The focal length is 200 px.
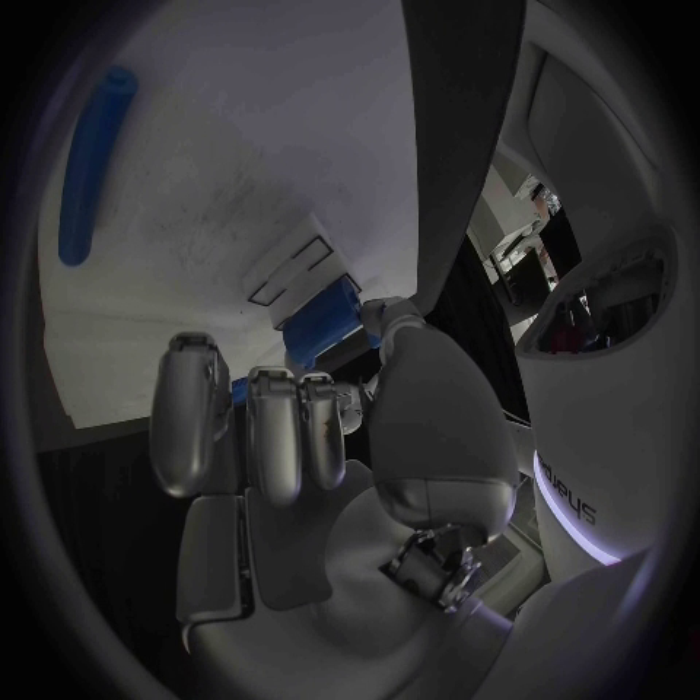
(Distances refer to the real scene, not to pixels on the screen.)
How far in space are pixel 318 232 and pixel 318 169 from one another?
1.03 inches

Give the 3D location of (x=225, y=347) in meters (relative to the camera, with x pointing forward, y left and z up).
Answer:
(0.165, 0.113, 0.001)

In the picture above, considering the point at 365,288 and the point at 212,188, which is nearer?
the point at 212,188

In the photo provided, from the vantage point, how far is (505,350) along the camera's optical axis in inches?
44.52

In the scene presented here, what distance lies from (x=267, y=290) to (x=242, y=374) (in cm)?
18.0

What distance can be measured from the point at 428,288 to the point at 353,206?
0.298m

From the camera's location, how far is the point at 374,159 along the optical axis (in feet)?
0.265

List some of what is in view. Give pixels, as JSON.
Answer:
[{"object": "separate long blue rod", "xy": [92, 165]}]

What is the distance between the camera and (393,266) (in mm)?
198

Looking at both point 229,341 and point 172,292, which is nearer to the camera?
point 172,292

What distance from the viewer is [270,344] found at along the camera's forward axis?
0.217 m

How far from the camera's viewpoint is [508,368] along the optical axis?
1118mm

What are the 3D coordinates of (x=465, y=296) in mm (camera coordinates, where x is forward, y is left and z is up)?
(1235, -866, 301)

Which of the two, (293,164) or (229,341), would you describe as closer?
(293,164)

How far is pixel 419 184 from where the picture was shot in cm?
10.9

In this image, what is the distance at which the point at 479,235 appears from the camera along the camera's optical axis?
3.722 feet

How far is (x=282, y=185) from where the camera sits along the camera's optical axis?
0.073 m
